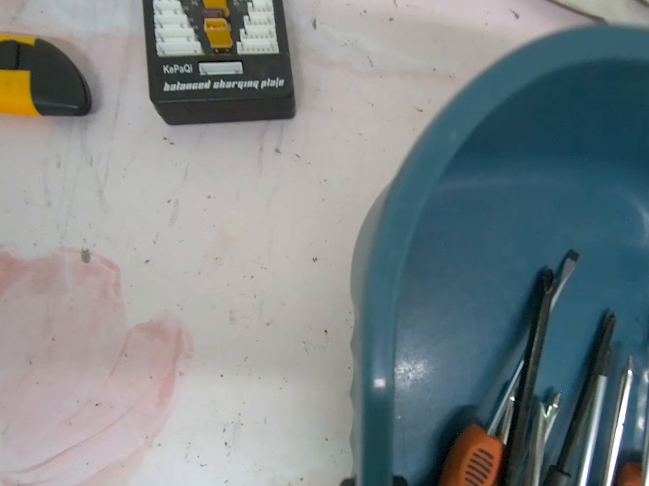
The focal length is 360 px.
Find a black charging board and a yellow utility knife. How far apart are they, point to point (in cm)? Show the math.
Black charging board: pixel (219, 72), depth ~ 18.2 cm
Yellow utility knife: pixel (0, 72), depth ~ 16.8 cm
Offset across the image ~ 9.6 cm
Depth offset = 18.2 - 16.8 = 1.4 cm
Distance = sqrt(offset across the image**2 + depth offset**2) = sqrt(9.6**2 + 1.4**2) = 9.7 cm
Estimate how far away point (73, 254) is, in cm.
17.6
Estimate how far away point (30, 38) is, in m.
0.19
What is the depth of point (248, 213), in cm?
19.1
